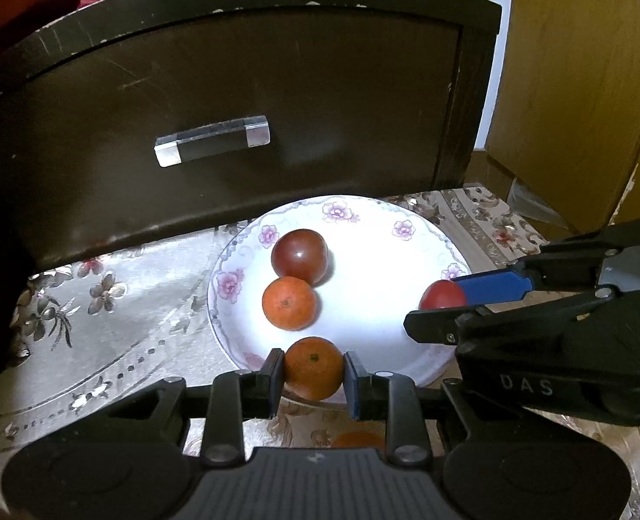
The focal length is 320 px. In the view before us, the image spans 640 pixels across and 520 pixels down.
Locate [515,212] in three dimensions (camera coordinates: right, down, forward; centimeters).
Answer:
(22.4, -5.7, 31.8)

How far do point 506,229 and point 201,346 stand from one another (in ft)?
1.01

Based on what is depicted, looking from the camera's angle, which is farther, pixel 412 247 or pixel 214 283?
pixel 412 247

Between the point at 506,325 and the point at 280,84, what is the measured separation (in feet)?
0.74

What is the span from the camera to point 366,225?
0.884ft

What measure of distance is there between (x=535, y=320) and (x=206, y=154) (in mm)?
236

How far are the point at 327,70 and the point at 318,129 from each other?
0.176 ft

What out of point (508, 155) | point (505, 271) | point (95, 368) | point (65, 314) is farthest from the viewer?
point (508, 155)

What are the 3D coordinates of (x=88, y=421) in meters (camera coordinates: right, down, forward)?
(-0.058, 0.039, 0.057)

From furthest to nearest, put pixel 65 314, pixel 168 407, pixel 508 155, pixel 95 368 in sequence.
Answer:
1. pixel 508 155
2. pixel 65 314
3. pixel 95 368
4. pixel 168 407

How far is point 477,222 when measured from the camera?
0.30 meters

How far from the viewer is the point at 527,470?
0.04 m

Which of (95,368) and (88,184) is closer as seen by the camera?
(95,368)

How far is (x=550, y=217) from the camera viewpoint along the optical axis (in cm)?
64.6

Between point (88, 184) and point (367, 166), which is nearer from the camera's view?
point (88, 184)

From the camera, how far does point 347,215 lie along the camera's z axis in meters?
0.27

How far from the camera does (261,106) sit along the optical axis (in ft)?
0.76

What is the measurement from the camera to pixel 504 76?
65.8 cm

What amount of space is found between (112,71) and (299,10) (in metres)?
0.14

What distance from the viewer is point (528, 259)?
14.2 cm

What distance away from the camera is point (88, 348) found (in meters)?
0.20

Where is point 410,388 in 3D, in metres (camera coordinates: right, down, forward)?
(0.027, 0.038, 0.089)

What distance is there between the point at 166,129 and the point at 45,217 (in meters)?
0.15
